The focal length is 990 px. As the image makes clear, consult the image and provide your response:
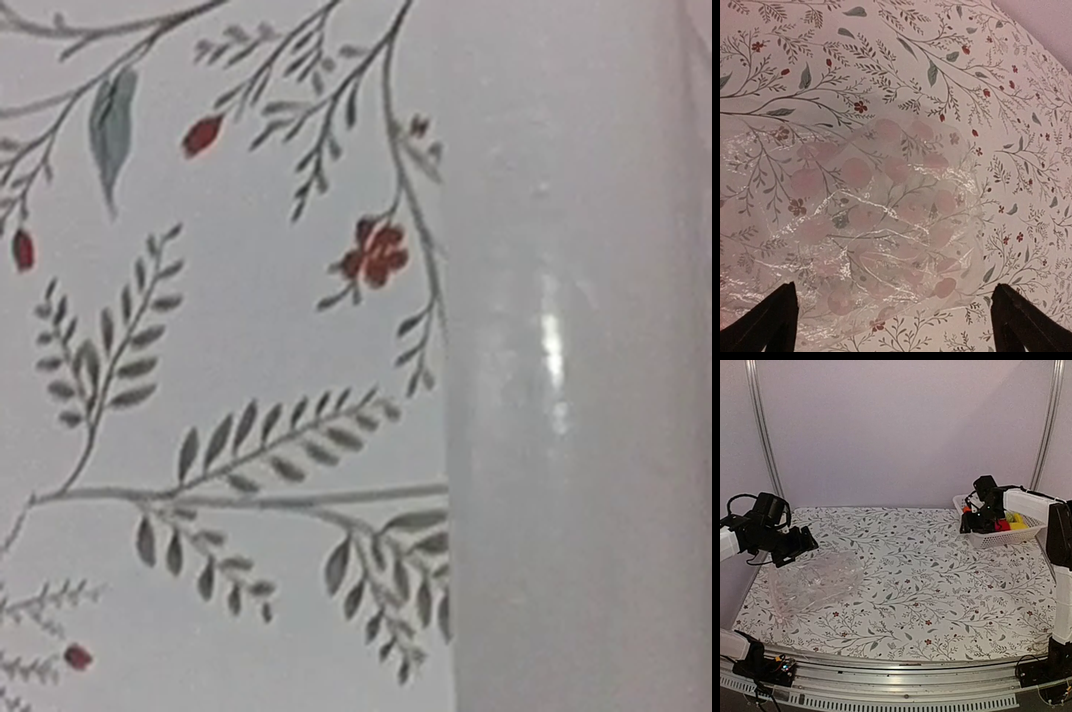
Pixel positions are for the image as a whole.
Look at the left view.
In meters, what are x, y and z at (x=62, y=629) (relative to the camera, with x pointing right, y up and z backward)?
(-0.065, -0.058, -0.204)

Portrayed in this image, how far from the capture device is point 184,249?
0.657ft

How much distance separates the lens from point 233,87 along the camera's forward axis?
0.657ft

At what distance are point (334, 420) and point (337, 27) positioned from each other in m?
0.08

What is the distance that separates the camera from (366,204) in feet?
0.61

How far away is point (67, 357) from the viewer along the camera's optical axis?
0.684 ft

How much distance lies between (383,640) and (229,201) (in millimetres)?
91

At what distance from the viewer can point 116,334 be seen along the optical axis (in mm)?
204

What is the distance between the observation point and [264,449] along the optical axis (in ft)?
0.62

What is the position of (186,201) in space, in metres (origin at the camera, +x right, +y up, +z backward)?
(-0.035, 0.032, -0.201)

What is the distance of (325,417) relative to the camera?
0.609ft

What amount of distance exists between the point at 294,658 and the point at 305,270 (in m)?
0.07

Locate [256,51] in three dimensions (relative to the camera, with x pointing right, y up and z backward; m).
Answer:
(-0.022, 0.063, -0.199)

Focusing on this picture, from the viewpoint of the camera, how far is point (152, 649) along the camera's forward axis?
0.20m

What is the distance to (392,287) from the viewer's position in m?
0.18

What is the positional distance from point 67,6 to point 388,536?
14.4cm

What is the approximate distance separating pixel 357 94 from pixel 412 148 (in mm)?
17

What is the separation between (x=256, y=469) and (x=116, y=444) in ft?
0.11
